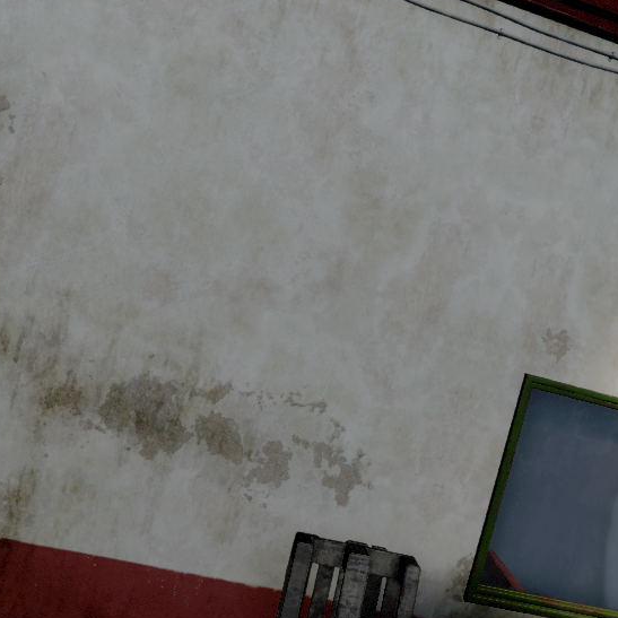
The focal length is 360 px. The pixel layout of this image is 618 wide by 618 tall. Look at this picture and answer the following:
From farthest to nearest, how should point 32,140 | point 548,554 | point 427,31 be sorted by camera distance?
point 548,554 → point 427,31 → point 32,140

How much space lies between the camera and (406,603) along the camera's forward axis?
218cm

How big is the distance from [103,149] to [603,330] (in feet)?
11.2

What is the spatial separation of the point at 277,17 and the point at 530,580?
408cm

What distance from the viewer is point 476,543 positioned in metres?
2.39

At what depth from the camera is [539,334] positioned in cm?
239

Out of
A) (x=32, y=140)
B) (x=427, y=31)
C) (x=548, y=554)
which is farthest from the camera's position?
(x=548, y=554)

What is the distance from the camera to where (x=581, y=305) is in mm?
2407

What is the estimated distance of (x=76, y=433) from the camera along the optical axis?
2200mm

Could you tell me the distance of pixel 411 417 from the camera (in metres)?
2.34

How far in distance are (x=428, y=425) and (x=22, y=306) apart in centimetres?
261

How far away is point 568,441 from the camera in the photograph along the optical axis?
2.48 m

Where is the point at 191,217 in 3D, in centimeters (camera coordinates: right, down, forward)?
(-71, -55, 222)

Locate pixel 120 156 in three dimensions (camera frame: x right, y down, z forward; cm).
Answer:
(-112, -90, 219)

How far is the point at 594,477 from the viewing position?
2497 millimetres

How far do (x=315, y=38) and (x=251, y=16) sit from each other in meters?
0.41

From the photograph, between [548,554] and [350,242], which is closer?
[350,242]

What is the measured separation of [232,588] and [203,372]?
140 centimetres

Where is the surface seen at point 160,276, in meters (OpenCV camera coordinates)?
(-0.90, -0.20, 2.22)

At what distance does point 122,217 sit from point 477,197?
7.29 ft

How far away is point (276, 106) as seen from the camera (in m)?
2.25

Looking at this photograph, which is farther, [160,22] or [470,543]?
[470,543]

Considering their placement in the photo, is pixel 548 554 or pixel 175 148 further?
pixel 548 554
